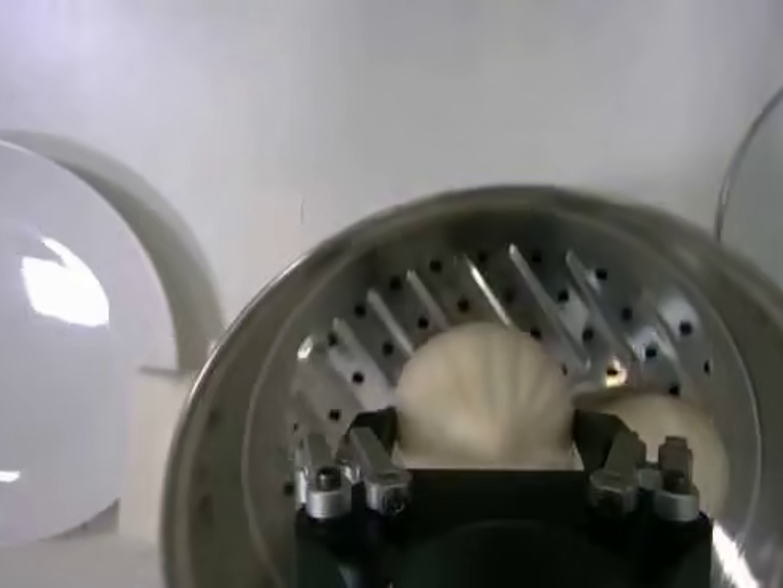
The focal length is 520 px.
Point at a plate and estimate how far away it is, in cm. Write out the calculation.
Location: (55, 299)
Endpoints: (59, 166), (59, 532)
Size in the image = 532 - 166 = 366 px
Real size ~ 28.6 cm
Distance = focal length * real size / size in the image = 520 * 28.6 / 366 = 40.6 cm
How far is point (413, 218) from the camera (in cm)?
21.1
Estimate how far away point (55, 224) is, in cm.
39.9
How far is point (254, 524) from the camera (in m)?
0.278
